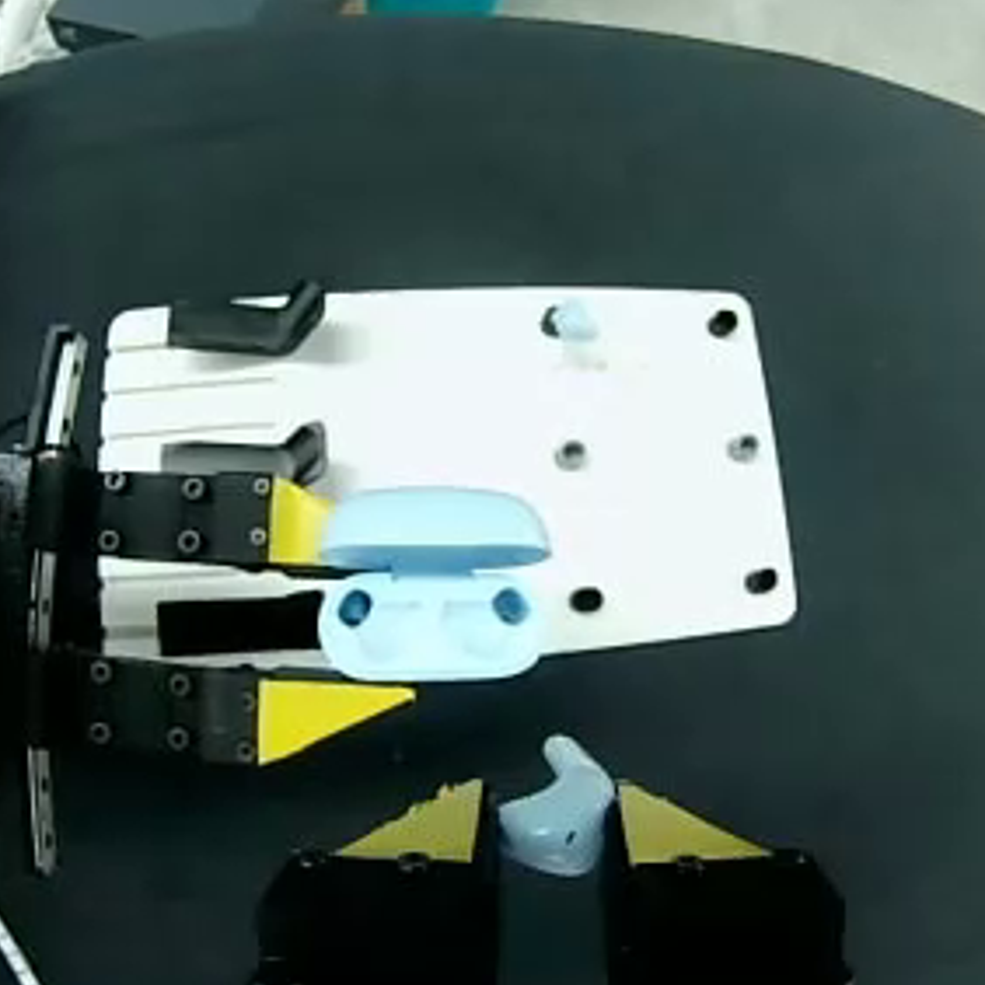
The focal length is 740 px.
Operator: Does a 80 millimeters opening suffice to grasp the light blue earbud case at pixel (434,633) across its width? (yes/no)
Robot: Yes
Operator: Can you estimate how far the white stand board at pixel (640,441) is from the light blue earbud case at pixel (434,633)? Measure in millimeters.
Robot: Roughly 184 millimeters
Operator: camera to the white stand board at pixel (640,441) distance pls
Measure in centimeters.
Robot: Roughly 32 centimeters
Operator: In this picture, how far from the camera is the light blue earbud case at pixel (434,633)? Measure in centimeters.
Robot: Roughly 15 centimeters
